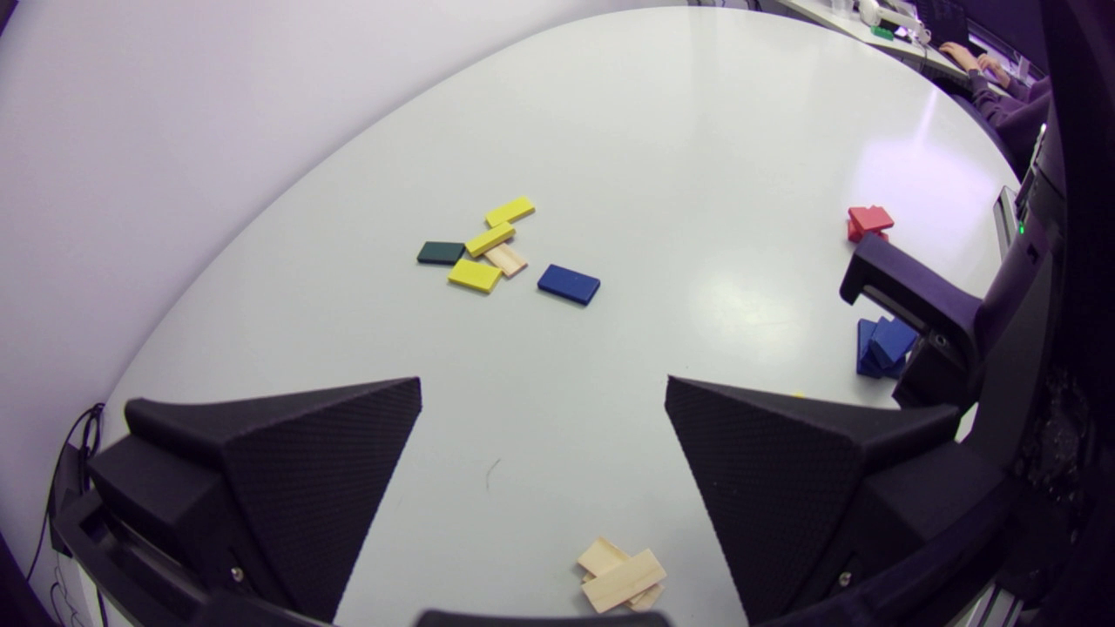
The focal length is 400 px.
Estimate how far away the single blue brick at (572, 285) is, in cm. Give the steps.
True size: about 4.2 cm
Edge pixels: (542, 274), (594, 294)
Size in the image = sqrt((594 - 542)^2 + (294 - 274)^2) = 56 px
Depth = focal length * true size / size in the image = 400 * 4.2 / 56 = 30.0 cm
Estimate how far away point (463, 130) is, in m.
0.48
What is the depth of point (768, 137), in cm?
35.8
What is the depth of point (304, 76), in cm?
47.7
